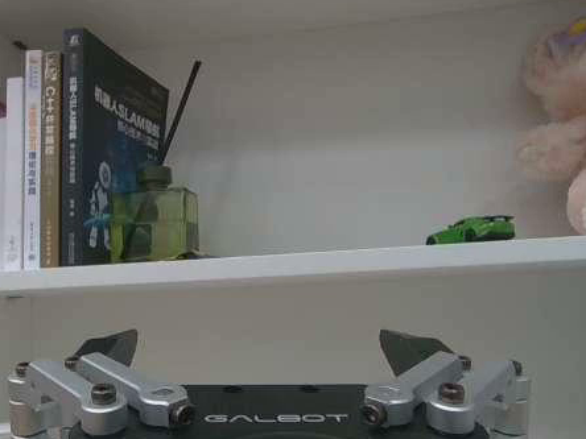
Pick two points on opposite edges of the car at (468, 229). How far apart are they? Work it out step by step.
Actual span ~ 6.6 cm
Edges: (434, 232), (514, 226)
Span in pixels = sqrt((514 - 434)**2 + (232 - 226)**2) = 80 px
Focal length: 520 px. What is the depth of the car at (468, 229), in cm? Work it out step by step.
Distance = focal length * actual span / span in pixels = 520 * 6.6 / 80 = 42.9 cm
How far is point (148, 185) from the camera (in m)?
0.579
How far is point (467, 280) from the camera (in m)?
0.620
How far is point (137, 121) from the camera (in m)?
0.644
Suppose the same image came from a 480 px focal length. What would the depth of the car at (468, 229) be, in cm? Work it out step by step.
Distance = focal length * actual span / span in pixels = 480 * 6.6 / 80 = 39.6 cm
